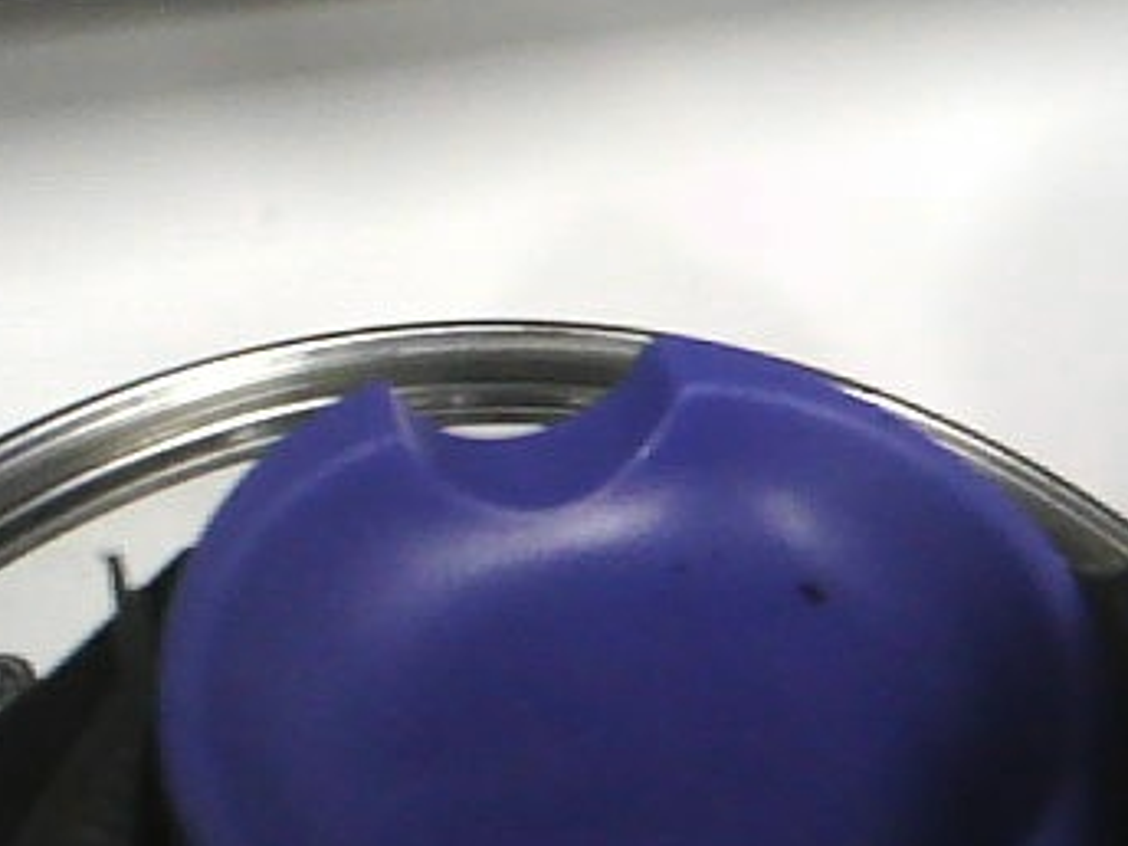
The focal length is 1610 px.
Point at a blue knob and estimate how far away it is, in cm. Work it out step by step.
Location: (654, 726)
Edge pixels: (162, 700), (1100, 700)
Apparent span = 1100 - 162 = 938 px
True span ≈ 5.5 cm
Depth = focal length * true span / apparent span = 1610 * 5.5 / 938 = 9.4 cm
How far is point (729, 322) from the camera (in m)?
0.41
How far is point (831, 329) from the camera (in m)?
0.42
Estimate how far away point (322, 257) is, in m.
0.36
